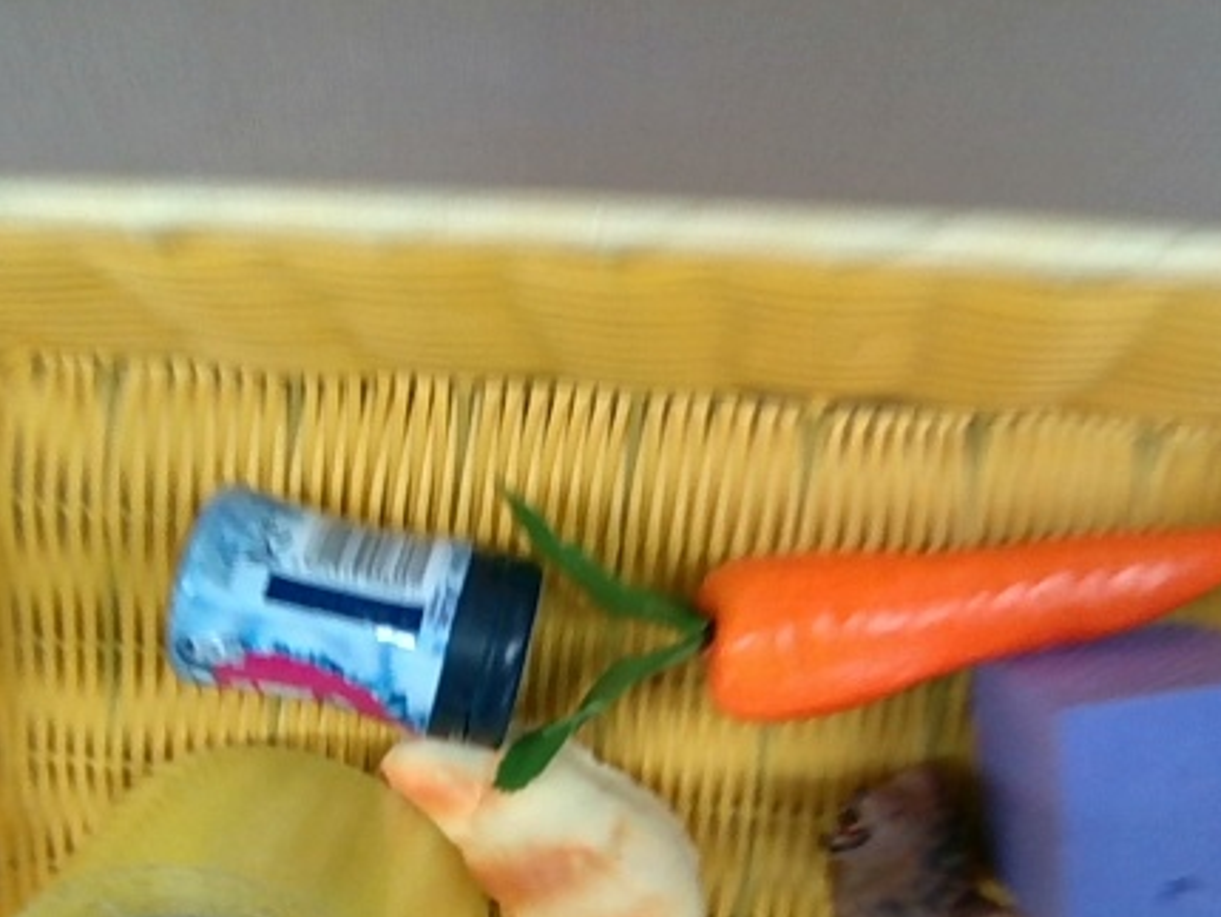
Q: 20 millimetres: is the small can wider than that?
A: yes
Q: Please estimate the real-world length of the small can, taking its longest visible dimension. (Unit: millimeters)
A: 79 millimetres
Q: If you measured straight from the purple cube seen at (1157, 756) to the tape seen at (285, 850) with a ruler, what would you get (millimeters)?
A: 195 millimetres
